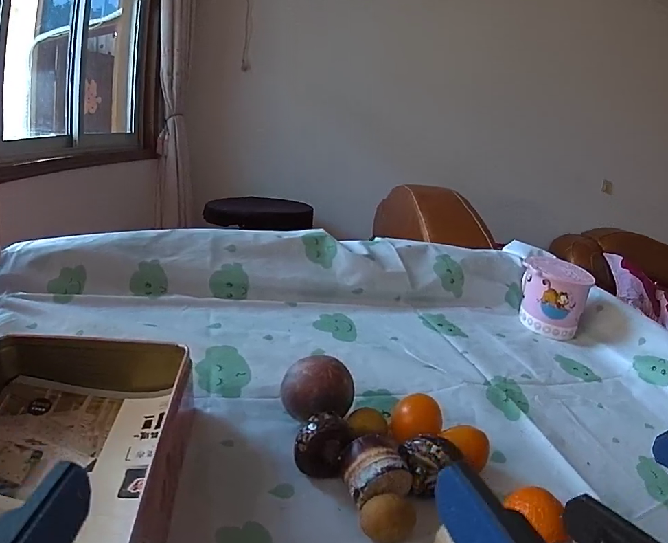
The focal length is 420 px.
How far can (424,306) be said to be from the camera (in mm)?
517

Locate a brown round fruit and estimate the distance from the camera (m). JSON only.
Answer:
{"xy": [316, 388], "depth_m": 0.245}

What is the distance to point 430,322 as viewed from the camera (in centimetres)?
47.0

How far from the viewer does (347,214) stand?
103.73 inches

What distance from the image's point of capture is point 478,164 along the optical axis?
8.237 feet

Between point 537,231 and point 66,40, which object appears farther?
point 537,231

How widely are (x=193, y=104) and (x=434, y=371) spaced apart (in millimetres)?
2574

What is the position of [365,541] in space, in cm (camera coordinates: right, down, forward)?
(2.1, 13.1, 17.7)

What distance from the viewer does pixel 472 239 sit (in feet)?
4.68

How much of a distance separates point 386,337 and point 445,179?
2327mm

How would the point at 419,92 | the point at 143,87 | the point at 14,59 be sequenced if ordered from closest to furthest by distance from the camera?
the point at 14,59
the point at 143,87
the point at 419,92

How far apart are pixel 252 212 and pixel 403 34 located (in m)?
1.50

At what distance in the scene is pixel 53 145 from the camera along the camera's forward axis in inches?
56.44

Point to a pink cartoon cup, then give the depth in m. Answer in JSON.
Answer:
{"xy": [555, 307], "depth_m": 0.475}

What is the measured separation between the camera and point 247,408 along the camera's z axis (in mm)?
271

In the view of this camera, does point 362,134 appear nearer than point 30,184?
No

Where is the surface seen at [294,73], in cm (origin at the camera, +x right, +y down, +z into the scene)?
(-19.4, -124.0, 241.4)

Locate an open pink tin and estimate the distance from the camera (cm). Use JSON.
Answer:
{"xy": [27, 467], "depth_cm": 17.3}

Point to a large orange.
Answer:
(536, 511)

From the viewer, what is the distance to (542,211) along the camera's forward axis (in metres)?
2.56

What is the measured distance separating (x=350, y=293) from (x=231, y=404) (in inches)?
9.80
